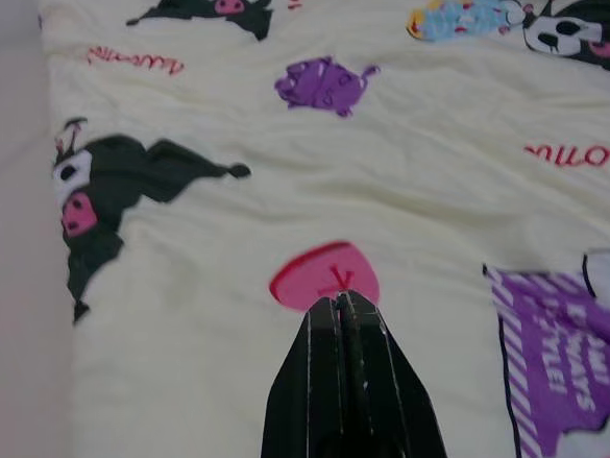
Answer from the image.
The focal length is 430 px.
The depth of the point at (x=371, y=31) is 20.5 inches.
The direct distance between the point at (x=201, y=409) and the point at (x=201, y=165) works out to 8.4 inches.
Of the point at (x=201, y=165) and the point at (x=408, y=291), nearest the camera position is the point at (x=408, y=291).
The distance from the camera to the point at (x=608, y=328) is 9.6 inches.
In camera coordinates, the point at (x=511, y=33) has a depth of 18.4 inches.
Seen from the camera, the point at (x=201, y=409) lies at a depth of 9.1 inches.
